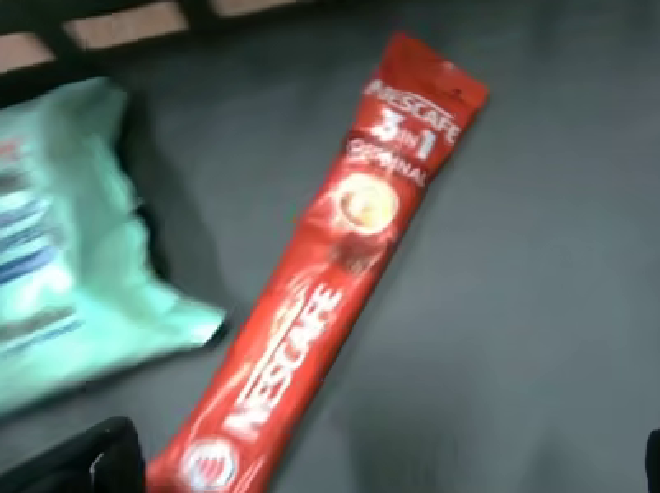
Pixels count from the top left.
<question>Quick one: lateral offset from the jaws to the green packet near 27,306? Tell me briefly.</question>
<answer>Should be 9 centimetres left.</answer>
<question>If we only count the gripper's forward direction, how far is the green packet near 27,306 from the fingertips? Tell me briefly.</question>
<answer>4 centimetres from the fingertips.</answer>
